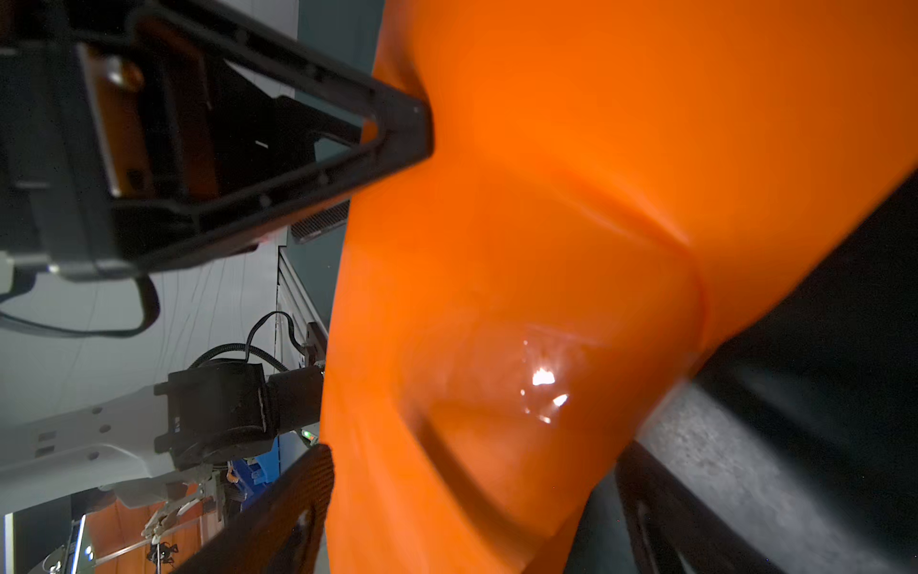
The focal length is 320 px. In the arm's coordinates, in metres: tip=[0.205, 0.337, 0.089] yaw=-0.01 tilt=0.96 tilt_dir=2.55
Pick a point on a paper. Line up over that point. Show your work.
Paper: pixel (546, 249)
Going straight down, the gripper lands at: (595, 396)
Error right in the picture ~ 0.030 m (measured parallel to the ground, though from here the point appears left of the landing spot)
Error up in the picture ~ 0.056 m
Picture right, in the arm's axes = (cos(yaw), sin(yaw)) = (cos(-0.01), sin(-0.01)) = (1.000, -0.010)
Picture up, in the arm's axes = (-sin(yaw), cos(yaw)) = (0.010, 1.000)
Move = error right * picture right + error up * picture up = 0.030 * (1.000, -0.010) + 0.056 * (0.010, 1.000) = (0.031, 0.056) m
Target = tip + move = (0.205, 0.337) + (0.031, 0.056) = (0.236, 0.393) m
Distance to move = sqrt(0.031**2 + 0.056**2) = 0.064 m
Lined up to begin with (within 0.02 m)? 0.064 >= 0.02, so no
